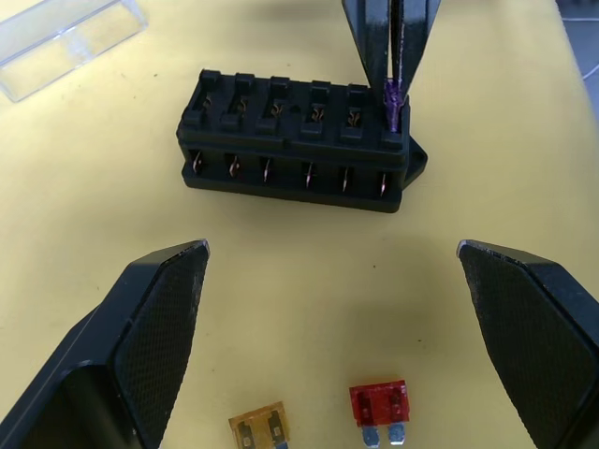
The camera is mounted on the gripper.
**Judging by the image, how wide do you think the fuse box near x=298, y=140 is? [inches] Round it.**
2

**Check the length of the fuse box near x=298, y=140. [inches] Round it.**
4

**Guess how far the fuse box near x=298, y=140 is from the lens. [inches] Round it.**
5

